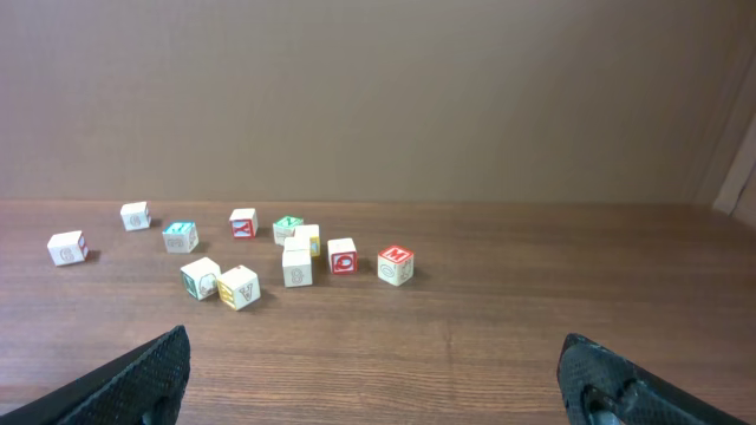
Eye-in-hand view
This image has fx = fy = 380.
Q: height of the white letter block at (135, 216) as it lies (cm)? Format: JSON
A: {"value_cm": 3.1}
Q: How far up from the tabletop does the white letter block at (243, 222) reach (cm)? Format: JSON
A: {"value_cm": 3.1}
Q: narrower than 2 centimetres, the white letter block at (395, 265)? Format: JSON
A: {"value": false}
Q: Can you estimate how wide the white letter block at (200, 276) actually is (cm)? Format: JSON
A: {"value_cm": 4.0}
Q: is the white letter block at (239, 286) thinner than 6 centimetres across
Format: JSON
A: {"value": true}
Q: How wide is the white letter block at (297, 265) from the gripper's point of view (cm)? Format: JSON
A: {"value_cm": 3.0}
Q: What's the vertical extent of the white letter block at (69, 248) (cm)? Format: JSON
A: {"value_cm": 3.0}
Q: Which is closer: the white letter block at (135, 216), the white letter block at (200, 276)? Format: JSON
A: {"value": "white letter block at (200, 276)"}
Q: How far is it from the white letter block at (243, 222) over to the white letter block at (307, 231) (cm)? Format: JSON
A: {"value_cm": 9.9}
